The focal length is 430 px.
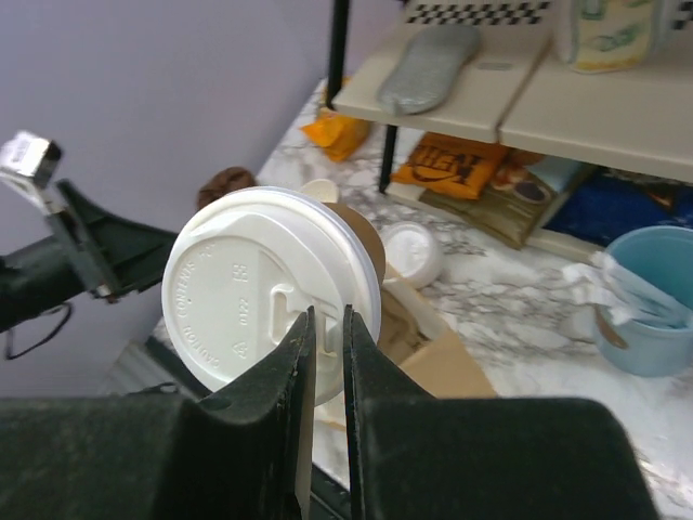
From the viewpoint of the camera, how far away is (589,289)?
362 mm

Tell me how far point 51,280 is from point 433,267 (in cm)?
44.8

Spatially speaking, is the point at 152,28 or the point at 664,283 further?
the point at 152,28

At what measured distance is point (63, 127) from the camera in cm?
67.3

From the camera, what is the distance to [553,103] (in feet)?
1.368

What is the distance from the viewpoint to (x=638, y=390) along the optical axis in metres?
0.473

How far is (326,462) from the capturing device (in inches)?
23.21

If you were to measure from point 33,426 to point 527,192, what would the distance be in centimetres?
60.8

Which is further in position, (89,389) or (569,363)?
(89,389)

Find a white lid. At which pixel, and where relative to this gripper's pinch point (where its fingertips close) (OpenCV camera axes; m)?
(265,294), offset (-0.024, -0.008, 0.005)

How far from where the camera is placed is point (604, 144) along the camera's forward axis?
0.374 m

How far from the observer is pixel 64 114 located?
26.36 inches

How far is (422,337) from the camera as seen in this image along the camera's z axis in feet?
1.825

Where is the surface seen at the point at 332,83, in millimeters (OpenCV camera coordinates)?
(-22, -241, 574)

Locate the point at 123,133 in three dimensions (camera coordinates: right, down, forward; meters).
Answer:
(-0.398, -0.227, 0.744)

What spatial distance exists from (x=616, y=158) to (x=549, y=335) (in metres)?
0.250

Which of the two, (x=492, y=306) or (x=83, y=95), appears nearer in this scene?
(x=492, y=306)

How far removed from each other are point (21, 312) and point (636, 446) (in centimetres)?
43.3
